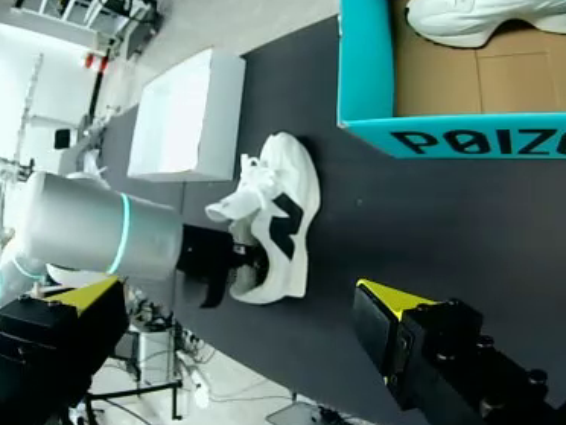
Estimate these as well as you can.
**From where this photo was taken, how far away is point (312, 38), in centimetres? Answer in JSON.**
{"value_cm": 56.9}

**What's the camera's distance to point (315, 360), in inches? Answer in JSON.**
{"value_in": 20.2}

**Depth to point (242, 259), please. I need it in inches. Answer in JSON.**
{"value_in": 17.4}

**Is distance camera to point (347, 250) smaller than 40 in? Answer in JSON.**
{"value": true}

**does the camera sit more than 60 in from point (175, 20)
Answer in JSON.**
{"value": true}

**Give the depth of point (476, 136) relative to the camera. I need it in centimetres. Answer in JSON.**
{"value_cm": 28.3}

